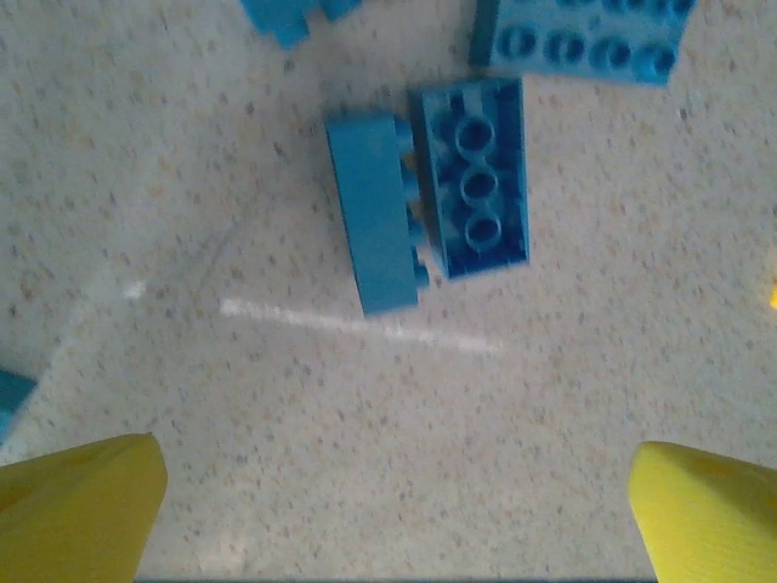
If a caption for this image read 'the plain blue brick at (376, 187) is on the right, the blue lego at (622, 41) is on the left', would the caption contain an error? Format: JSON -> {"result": "yes"}
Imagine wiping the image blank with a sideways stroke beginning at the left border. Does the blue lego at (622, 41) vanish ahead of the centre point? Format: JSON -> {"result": "no"}
